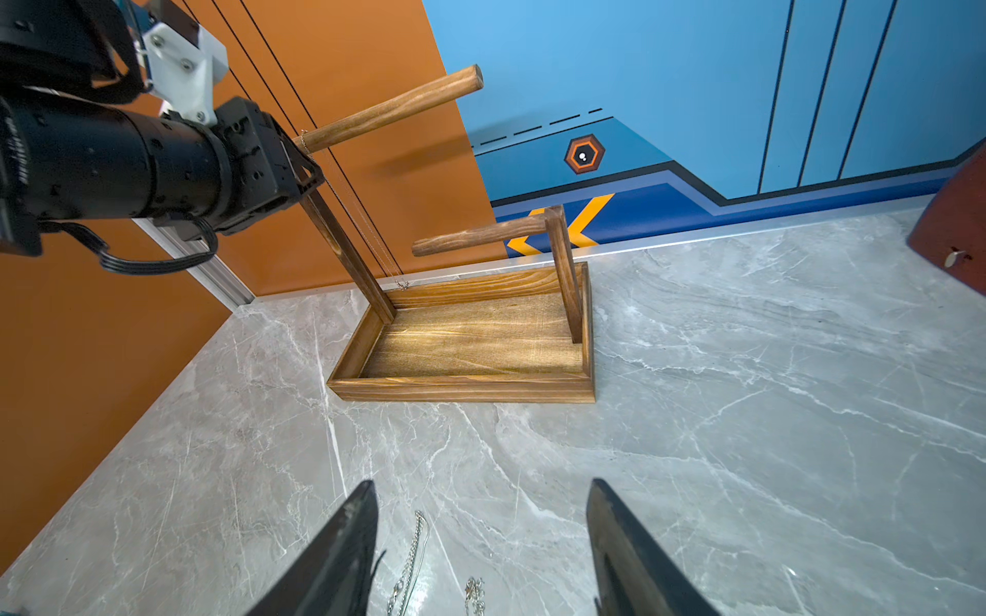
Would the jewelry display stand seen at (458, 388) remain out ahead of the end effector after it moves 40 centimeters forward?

no

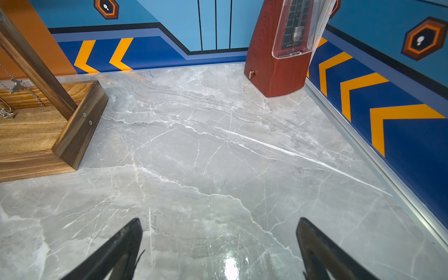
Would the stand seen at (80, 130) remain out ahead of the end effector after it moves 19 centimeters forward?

no

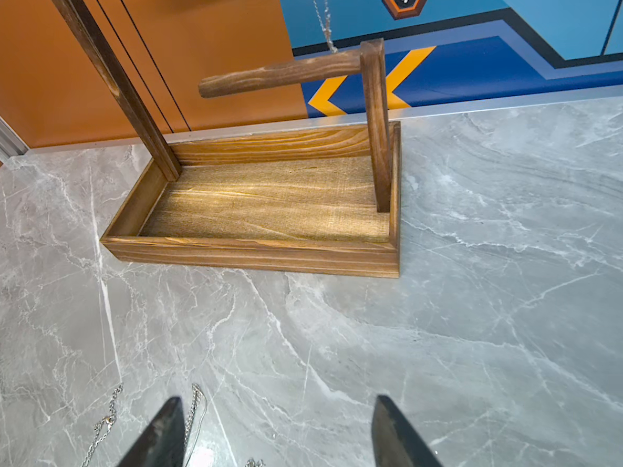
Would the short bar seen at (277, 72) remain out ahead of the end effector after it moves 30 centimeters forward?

no

